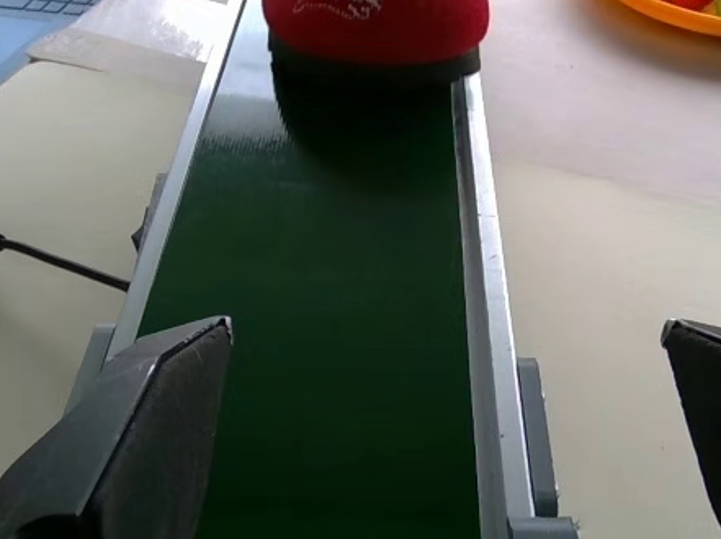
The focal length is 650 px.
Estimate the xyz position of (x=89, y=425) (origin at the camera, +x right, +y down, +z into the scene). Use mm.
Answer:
(-28, 16, 67)

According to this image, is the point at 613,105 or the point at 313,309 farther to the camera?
the point at 613,105

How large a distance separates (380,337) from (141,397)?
0.084 metres

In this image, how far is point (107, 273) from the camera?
0.259 meters

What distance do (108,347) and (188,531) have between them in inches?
3.11

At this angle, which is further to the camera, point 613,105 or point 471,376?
point 613,105

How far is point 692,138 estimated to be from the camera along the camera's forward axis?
0.313 metres

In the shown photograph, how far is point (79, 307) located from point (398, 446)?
0.550ft

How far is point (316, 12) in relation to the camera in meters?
0.210

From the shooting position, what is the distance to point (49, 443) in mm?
65

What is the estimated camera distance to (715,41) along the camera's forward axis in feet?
1.219

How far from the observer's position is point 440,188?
185 mm

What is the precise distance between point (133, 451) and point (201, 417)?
0.024 metres

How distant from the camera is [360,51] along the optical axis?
211 mm

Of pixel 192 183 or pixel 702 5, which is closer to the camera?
pixel 192 183

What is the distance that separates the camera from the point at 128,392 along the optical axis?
7.2cm

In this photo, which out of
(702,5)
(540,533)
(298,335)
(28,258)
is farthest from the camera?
(702,5)

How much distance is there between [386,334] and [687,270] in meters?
0.165

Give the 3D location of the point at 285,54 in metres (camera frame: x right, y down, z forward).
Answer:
(-0.025, -0.072, 0.222)

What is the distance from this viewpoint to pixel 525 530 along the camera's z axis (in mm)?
113

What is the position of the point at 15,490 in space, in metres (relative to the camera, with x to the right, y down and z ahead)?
(-0.032, 0.021, 0.061)

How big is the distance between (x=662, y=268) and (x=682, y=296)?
1.5 cm

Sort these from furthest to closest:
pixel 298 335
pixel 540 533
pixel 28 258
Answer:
pixel 28 258, pixel 298 335, pixel 540 533
